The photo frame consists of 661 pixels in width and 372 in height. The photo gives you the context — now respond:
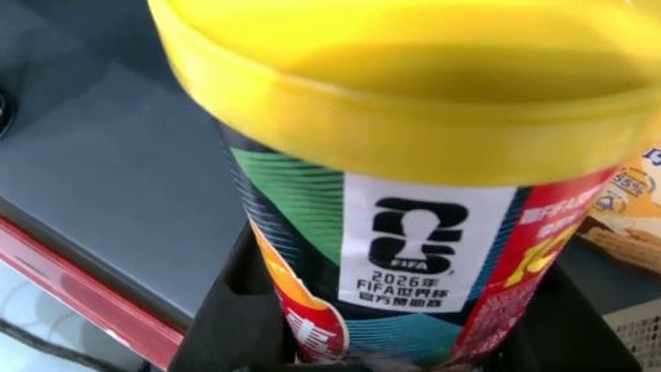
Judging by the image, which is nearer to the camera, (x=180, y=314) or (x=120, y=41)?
(x=180, y=314)

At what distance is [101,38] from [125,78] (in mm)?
49

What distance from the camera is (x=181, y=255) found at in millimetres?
267

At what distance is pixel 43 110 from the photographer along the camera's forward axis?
1.018 ft

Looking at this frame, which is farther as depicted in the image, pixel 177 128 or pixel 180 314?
pixel 177 128

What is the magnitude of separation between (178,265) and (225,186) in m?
0.060

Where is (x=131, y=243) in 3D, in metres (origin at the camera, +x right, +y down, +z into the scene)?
(-0.123, 0.036, 0.268)

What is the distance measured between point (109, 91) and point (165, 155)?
75 mm

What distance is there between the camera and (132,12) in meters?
0.361

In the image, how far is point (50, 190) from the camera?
0.923 feet

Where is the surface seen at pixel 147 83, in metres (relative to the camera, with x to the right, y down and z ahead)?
(-0.140, -0.079, 0.329)

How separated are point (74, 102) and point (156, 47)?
0.075 metres

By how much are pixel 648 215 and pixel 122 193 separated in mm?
322

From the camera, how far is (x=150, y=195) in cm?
28.5

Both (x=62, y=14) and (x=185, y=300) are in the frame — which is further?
(x=62, y=14)

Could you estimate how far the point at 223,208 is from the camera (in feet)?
0.934

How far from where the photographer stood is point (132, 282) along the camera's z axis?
0.842 feet

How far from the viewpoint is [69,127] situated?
305 millimetres

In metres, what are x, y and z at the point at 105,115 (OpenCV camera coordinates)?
(-0.163, -0.051, 0.312)

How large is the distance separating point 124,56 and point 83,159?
0.312 ft

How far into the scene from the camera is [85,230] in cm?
27.0
